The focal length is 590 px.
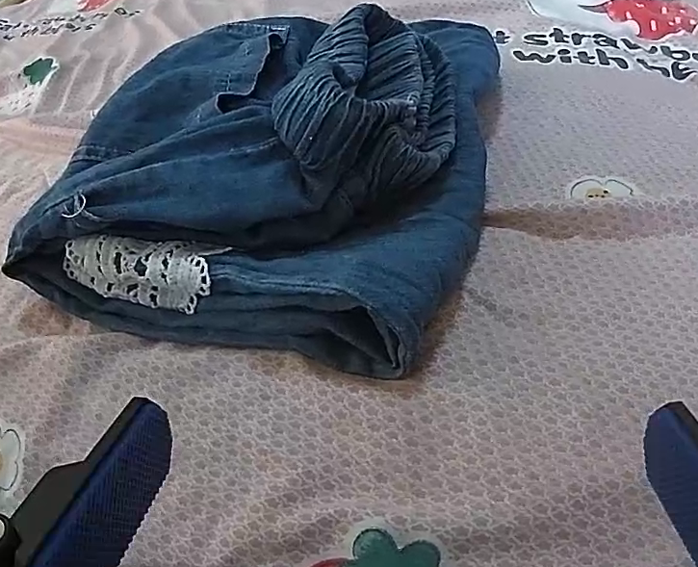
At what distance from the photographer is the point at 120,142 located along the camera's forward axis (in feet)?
0.818

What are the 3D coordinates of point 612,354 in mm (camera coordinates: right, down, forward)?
(84, 24, 176)

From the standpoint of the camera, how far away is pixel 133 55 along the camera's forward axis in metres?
0.435

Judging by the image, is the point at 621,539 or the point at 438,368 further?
the point at 438,368

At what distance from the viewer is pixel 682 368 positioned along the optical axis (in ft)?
0.542

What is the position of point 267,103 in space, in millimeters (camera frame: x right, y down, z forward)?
(-35, -75, 238)

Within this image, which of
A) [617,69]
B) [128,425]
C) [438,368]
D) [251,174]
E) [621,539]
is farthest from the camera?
[617,69]

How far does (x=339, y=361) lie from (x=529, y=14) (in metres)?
0.317

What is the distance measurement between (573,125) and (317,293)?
0.177 metres

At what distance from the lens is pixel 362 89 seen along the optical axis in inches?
8.90

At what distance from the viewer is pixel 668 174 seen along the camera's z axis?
9.33 inches

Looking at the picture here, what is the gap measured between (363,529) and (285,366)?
0.209 feet

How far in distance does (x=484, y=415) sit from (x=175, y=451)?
0.326ft

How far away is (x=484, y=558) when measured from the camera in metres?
0.142

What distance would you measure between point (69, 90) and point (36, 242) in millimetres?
253

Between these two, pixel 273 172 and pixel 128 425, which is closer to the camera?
pixel 128 425

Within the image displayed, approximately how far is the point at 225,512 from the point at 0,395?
115 mm

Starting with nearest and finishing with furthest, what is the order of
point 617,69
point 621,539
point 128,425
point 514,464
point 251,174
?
1. point 128,425
2. point 621,539
3. point 514,464
4. point 251,174
5. point 617,69

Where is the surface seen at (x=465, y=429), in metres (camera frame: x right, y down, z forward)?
(0.034, 0.043, 0.168)

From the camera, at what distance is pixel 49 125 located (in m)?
0.362

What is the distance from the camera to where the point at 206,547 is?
160 millimetres

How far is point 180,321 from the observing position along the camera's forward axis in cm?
21.3
